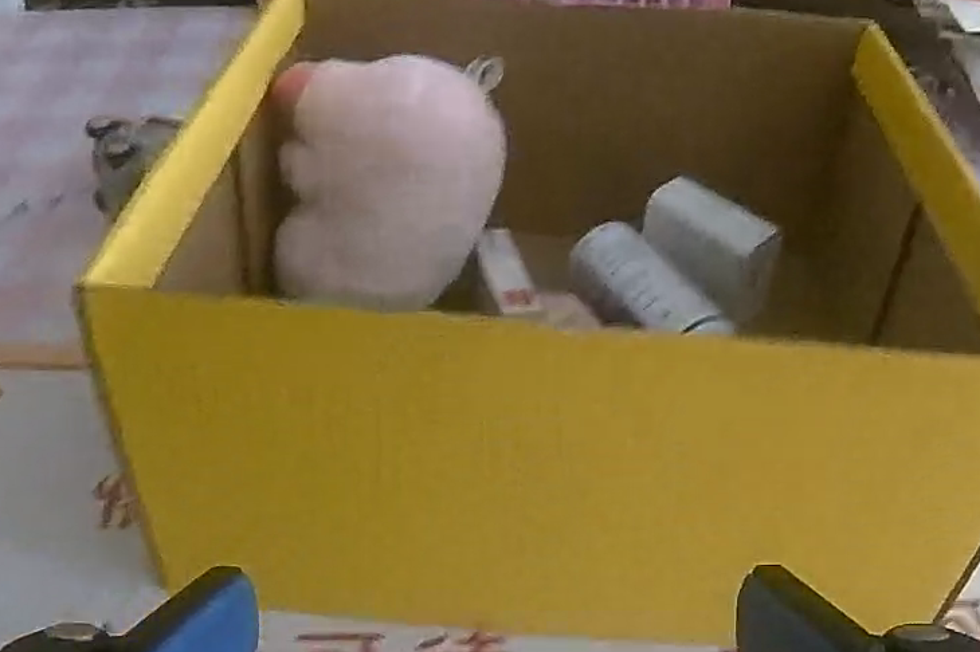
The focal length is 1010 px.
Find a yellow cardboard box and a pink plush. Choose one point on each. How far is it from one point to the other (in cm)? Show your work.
Yellow cardboard box: at (431, 466), depth ≈ 24.6 cm
Pink plush: at (394, 156), depth ≈ 34.2 cm
Offset in the image plane ≈ 9.7 cm
Depth offset = 34.2 - 24.6 = 9.6 cm
Straight-line distance = √(offset in the image plane² + depth offset²) = √(9.7² + 9.6²) = 13.6 cm
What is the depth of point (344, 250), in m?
0.35
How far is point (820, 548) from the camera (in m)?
0.26
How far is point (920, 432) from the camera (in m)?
0.23
